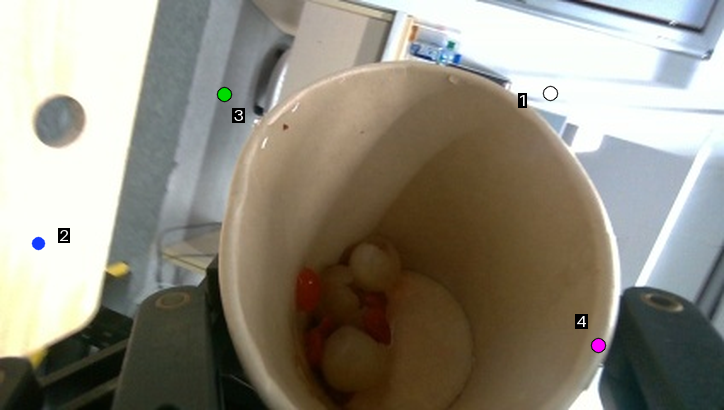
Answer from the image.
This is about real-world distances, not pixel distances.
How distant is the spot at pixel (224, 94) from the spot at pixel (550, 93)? Around 1.482 metres
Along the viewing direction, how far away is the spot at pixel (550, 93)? Around 1.696 metres
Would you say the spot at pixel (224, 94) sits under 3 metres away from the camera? Yes
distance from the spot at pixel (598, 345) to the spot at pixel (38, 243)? Around 0.459 metres
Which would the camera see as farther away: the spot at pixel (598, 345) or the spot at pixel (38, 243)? The spot at pixel (38, 243)
